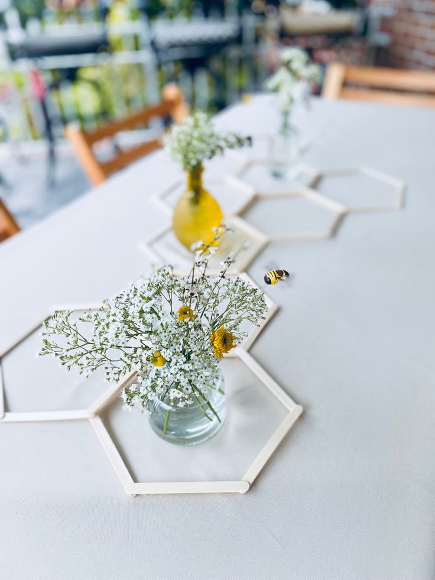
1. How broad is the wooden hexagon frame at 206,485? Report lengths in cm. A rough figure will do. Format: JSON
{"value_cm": 19}
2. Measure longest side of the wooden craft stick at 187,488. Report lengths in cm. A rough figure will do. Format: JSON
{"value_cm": 12}
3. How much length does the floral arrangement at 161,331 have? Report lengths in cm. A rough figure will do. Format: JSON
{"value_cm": 20}
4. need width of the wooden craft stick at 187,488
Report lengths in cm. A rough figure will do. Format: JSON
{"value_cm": 1}
